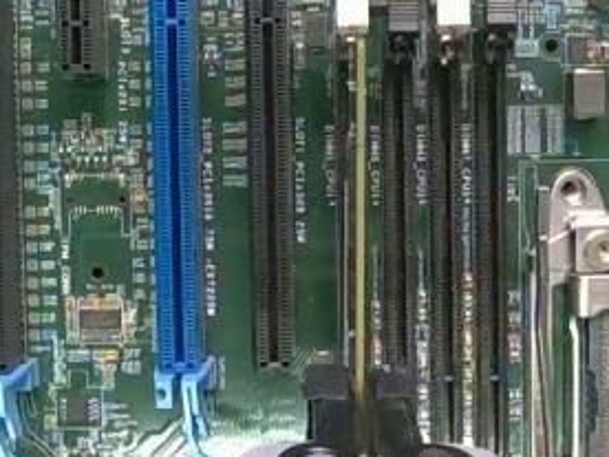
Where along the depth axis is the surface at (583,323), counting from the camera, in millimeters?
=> 196 millimeters.
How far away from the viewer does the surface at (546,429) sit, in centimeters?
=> 20.0 centimeters.
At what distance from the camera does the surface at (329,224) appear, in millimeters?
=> 196 millimeters.
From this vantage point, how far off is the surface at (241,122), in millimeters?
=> 194 millimeters.
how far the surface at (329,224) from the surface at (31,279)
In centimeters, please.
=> 6.9 centimeters.
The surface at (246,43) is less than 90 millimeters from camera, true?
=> No.
